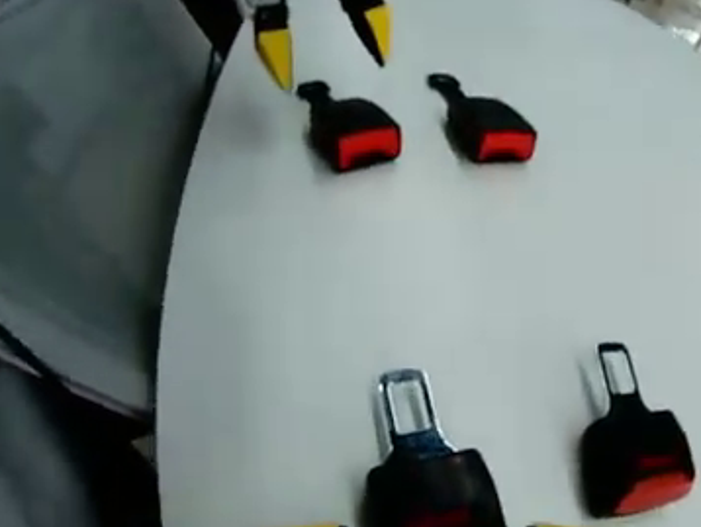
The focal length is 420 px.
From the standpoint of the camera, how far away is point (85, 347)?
16.6cm

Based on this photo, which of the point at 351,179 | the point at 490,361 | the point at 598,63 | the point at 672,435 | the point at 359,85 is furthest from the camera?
the point at 598,63

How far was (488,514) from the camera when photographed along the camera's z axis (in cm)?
12.1

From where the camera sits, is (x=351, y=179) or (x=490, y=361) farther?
(x=351, y=179)

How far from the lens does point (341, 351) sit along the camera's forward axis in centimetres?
19.6

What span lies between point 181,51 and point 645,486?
20.67 inches

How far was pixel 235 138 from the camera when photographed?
1.069ft

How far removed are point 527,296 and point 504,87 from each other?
27.4cm

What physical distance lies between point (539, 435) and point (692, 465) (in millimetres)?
79

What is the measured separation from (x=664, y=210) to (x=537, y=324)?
0.621ft

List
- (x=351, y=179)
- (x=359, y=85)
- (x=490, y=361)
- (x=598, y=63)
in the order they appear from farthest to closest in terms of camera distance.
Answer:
1. (x=598, y=63)
2. (x=359, y=85)
3. (x=351, y=179)
4. (x=490, y=361)

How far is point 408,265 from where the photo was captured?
0.754 ft

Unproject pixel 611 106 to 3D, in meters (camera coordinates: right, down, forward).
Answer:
(0.286, -0.198, 0.386)

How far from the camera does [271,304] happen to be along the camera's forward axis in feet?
0.710

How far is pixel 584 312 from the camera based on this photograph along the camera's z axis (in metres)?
0.206

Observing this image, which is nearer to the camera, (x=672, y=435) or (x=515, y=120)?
(x=672, y=435)

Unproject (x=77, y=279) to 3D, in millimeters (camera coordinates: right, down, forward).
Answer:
(-143, 0, 183)

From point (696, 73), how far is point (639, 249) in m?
0.771

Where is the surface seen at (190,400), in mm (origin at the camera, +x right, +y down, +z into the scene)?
(-79, 62, 183)

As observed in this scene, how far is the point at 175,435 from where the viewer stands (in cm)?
17.2

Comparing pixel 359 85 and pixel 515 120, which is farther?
pixel 359 85

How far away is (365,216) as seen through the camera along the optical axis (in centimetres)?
25.6

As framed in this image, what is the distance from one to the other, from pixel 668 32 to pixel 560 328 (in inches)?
51.29
